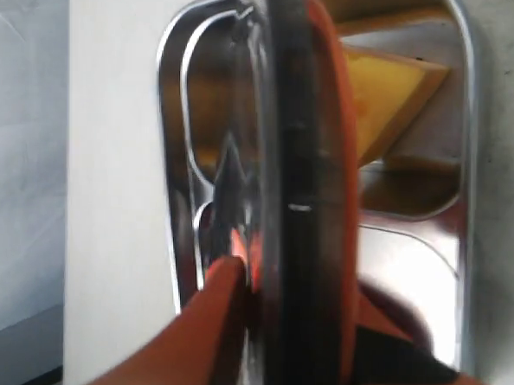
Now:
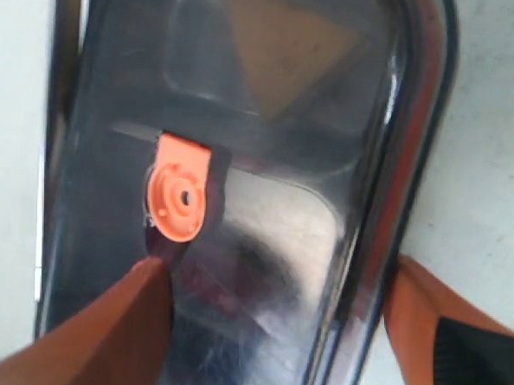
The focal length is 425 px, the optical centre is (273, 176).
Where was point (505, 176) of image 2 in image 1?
out of view
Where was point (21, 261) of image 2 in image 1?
hidden
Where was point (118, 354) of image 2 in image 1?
on the gripper
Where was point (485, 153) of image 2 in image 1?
out of view
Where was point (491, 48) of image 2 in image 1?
out of view
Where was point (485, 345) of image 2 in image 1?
on the gripper
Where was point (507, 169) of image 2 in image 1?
out of view
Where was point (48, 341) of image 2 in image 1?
on the gripper
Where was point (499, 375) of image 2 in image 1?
on the gripper
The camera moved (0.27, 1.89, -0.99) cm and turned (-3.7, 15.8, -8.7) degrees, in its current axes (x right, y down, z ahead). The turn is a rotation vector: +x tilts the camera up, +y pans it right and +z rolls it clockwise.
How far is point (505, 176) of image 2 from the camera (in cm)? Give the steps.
Same point in image 1: out of view, so can't triangulate
Estimated depth ≈ 17.2 cm
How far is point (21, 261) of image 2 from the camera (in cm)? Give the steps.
Same point in image 1: hidden, so can't triangulate
Estimated depth ≈ 32.3 cm
